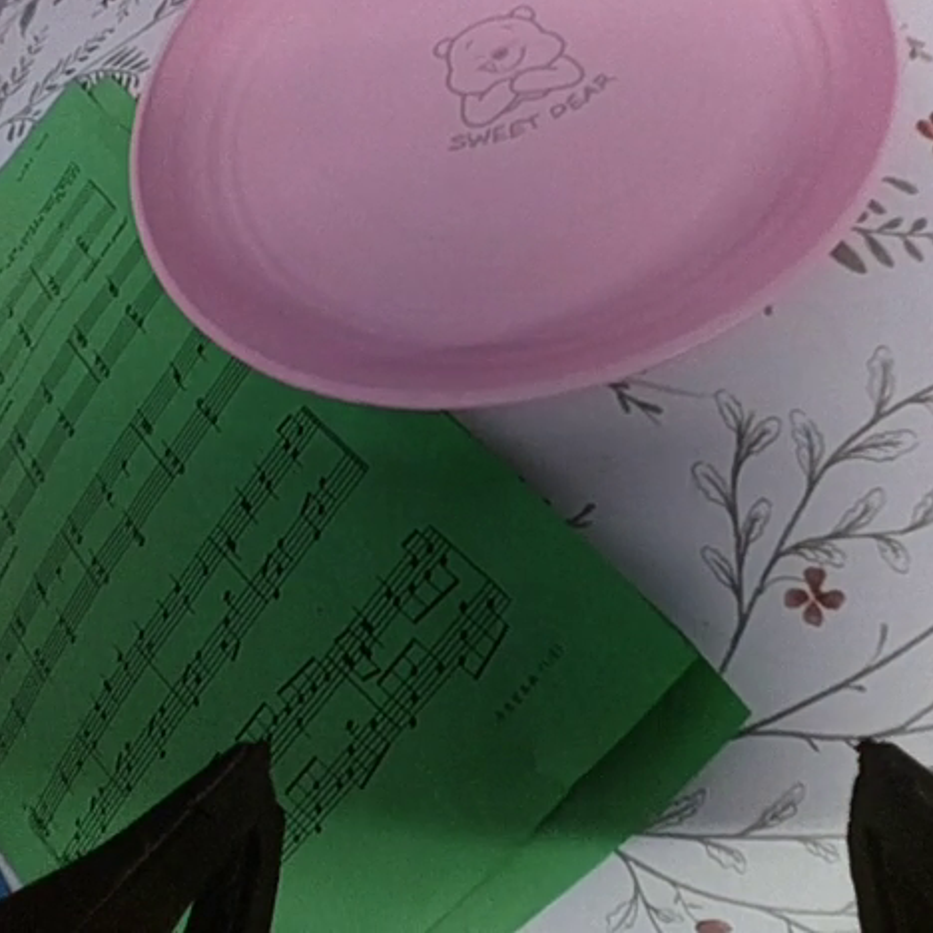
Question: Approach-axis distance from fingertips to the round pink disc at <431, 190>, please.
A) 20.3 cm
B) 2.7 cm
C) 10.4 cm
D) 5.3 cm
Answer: C) 10.4 cm

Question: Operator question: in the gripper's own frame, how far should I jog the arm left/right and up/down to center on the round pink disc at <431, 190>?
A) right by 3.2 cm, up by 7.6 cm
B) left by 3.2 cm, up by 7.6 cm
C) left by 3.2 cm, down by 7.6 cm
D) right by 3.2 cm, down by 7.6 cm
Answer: B) left by 3.2 cm, up by 7.6 cm

